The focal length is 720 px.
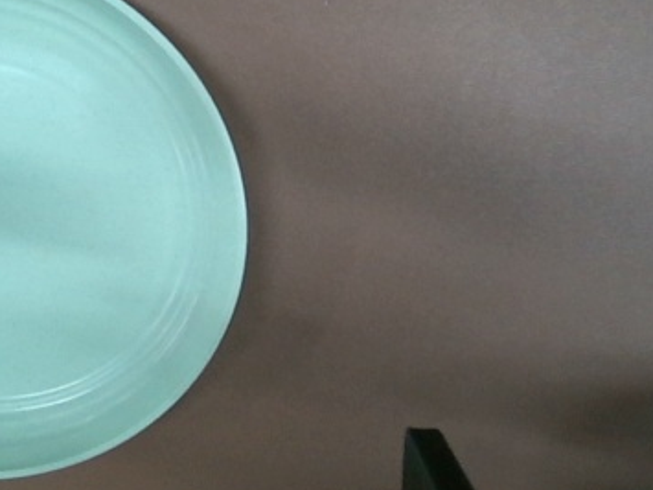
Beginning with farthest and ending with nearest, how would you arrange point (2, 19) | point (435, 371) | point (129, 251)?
1. point (435, 371)
2. point (129, 251)
3. point (2, 19)

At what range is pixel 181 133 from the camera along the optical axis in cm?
25.8

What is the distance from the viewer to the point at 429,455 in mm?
141

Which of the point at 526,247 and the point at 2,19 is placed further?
the point at 526,247

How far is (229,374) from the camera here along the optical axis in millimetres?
308

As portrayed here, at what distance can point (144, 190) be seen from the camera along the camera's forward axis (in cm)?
26.8

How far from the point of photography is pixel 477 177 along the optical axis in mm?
300

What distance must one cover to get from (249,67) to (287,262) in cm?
8.1

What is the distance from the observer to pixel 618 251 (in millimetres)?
325

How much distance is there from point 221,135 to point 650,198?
0.19m

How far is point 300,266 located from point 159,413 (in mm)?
81

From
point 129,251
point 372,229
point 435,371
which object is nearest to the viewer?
point 129,251

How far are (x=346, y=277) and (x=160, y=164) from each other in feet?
0.30

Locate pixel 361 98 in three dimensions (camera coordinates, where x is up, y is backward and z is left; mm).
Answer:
(57, -280, -13)

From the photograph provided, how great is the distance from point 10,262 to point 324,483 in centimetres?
17.2

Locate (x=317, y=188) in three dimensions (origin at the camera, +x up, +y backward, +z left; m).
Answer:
(0.023, -0.288, 0.004)

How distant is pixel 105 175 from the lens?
263 millimetres

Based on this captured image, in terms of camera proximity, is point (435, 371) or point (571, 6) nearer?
point (571, 6)

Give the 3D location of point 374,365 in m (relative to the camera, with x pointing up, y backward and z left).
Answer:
(-0.052, -0.320, -0.020)

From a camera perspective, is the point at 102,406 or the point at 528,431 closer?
the point at 102,406

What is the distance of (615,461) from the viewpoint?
0.36m

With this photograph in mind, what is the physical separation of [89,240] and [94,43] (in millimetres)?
76

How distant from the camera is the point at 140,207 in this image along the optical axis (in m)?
0.27
